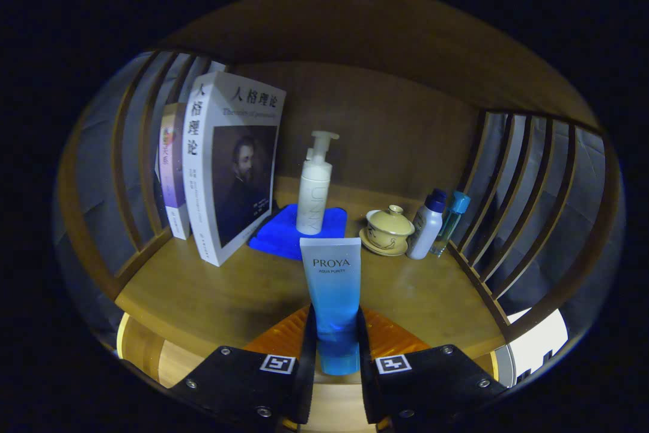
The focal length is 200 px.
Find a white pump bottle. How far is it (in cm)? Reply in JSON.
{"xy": [314, 193], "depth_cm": 26.6}
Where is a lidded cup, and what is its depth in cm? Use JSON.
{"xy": [389, 230], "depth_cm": 27.5}
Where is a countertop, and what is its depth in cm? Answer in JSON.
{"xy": [216, 300], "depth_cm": 17.1}
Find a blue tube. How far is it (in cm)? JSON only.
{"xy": [332, 294], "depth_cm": 11.3}
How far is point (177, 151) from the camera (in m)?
0.168
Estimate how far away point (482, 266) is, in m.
0.262
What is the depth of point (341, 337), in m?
0.113
